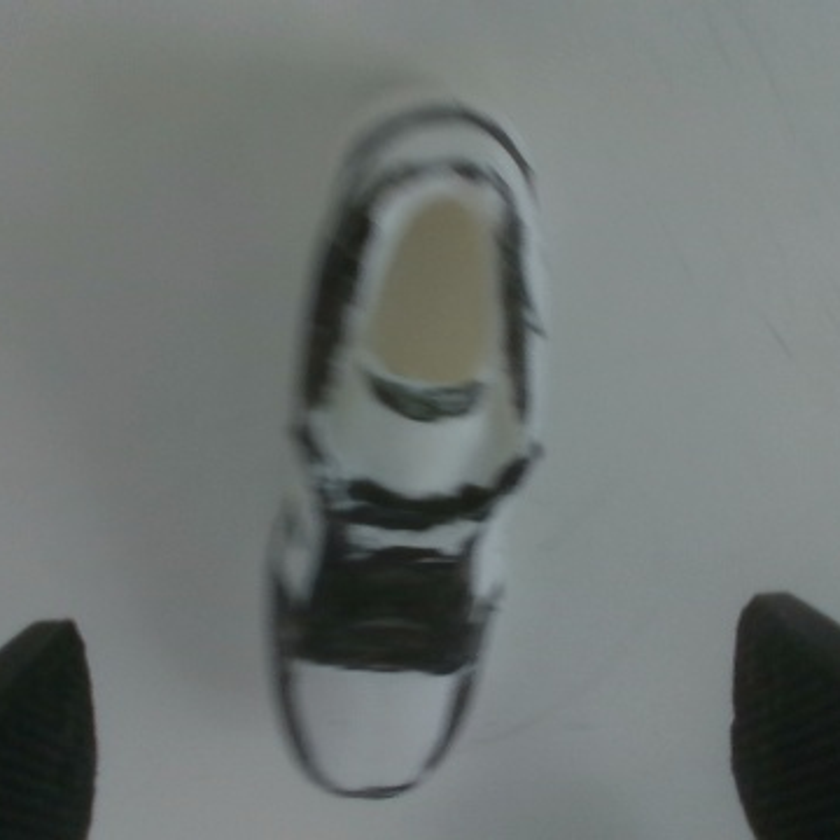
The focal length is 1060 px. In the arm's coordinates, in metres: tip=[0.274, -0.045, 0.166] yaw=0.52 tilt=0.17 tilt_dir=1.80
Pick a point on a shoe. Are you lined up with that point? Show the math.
Shoe: at (414, 418)
Spot straight below the gripper: (382, 472)
Gap right in the image ~ 0.007 m
Gap up in the image ~ 0.011 m
Image right, in the arm's axes = (cos(yaw), sin(yaw)) = (cos(0.52), sin(0.52)) = (0.868, 0.497)
Image up, in the arm's axes = (-sin(yaw), cos(yaw)) = (-0.497, 0.868)
Move = gap right * image right + gap up * image up = 0.007 * (0.868, 0.497) + 0.011 * (-0.497, 0.868) = (0.001, 0.013) m
Goal = tip + move = (0.274, -0.045) + (0.001, 0.013) = (0.275, -0.032) m
Length of the move = sqrt(0.001**2 + 0.013**2) = 0.013 m
Lined up (within 0.02 m)? 0.013 < 0.02, so yes
